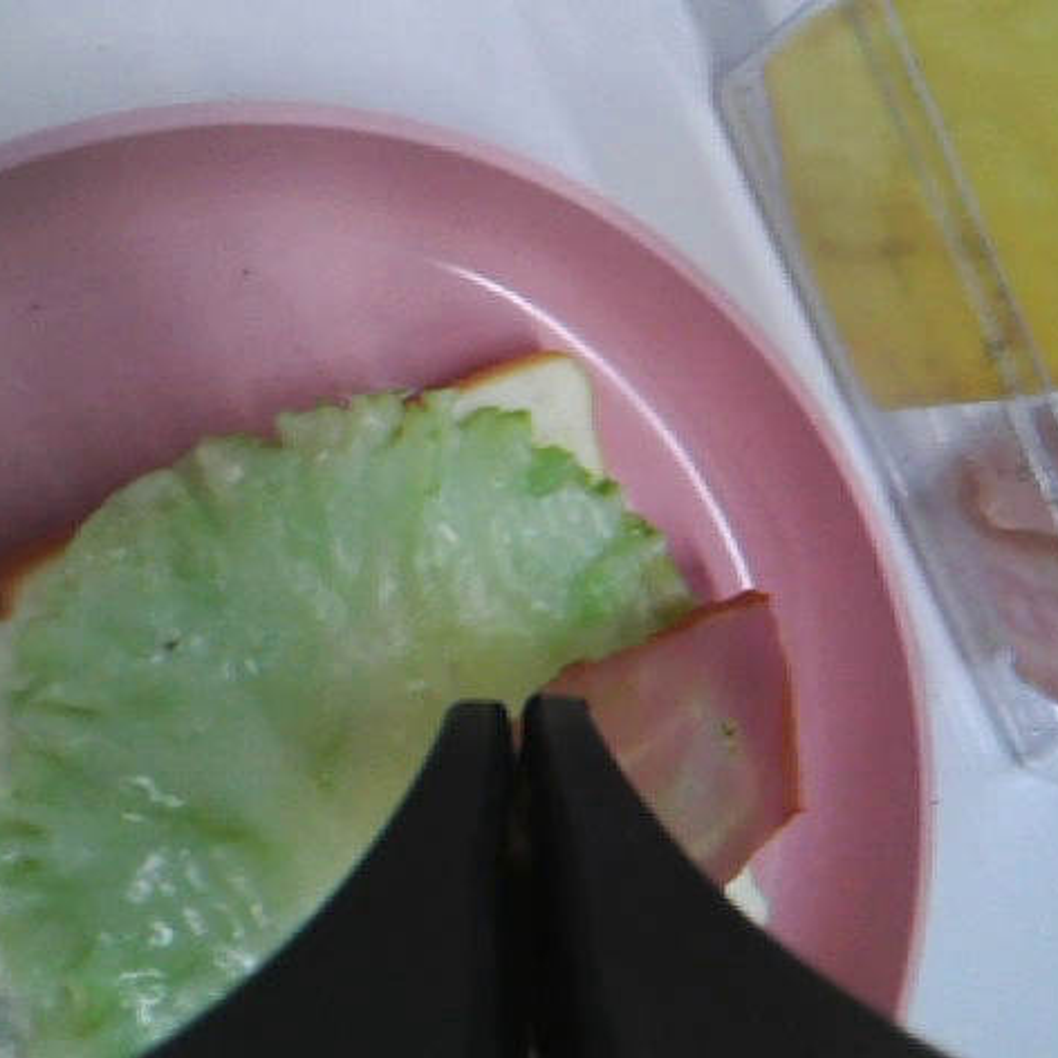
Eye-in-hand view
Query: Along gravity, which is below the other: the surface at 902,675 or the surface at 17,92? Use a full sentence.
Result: Of the surface at 902,675 and the surface at 17,92, the surface at 17,92 is lower.
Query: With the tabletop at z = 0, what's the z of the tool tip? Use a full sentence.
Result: The tool tip's height over the tabletop is 7.4 cm.
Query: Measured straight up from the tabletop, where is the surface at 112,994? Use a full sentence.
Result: Relative to the tabletop, the height of the surface at 112,994 is 2.9 cm.
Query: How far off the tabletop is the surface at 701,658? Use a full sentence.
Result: Measured up from the tabletop, the surface at 701,658 is at 3.9 cm.
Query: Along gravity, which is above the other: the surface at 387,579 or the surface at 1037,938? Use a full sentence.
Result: Of the surface at 387,579 and the surface at 1037,938, the surface at 387,579 is higher.
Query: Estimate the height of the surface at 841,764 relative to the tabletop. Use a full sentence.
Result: Measured up from the tabletop, the surface at 841,764 is at 1.9 cm.
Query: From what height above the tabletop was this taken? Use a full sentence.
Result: The camera is 18.4 cm above the tabletop.
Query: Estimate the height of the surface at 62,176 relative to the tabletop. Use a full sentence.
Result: Relative to the tabletop, the height of the surface at 62,176 is 2.6 cm.
